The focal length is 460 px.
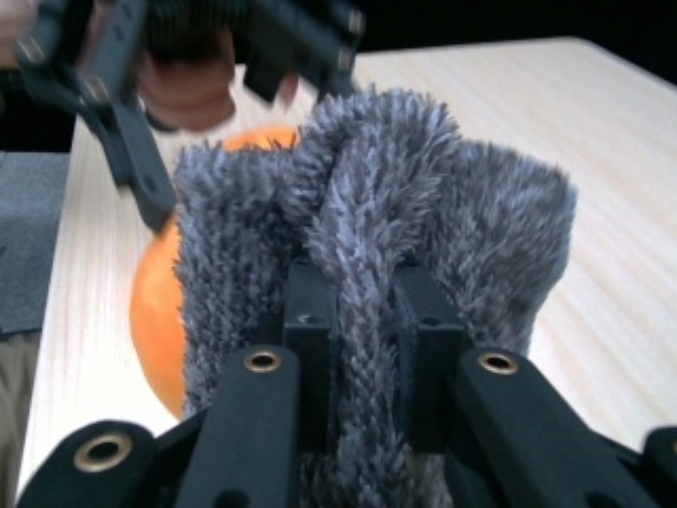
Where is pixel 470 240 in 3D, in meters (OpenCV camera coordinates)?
(0.026, -0.003, 0.095)

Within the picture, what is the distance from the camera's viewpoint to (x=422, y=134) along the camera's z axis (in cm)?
8.6

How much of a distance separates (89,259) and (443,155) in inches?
10.07

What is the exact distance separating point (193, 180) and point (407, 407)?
5.5 centimetres

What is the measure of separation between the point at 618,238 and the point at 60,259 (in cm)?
36.6

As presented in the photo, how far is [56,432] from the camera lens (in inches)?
7.79

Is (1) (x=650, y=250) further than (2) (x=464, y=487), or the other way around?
(1) (x=650, y=250)

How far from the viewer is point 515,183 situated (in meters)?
0.096

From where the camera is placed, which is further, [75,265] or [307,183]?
[75,265]

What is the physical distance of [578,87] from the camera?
0.505 metres

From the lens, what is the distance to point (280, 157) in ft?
0.296

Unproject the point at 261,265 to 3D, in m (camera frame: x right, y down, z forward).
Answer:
(-0.015, 0.002, 0.087)

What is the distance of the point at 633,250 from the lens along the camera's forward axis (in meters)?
0.316

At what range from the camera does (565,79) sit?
20.43 inches

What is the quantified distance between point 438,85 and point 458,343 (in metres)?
0.461

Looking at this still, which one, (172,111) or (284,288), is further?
(172,111)

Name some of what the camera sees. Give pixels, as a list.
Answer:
- orange ball (159, 318)

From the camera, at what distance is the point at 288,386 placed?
6.2 centimetres
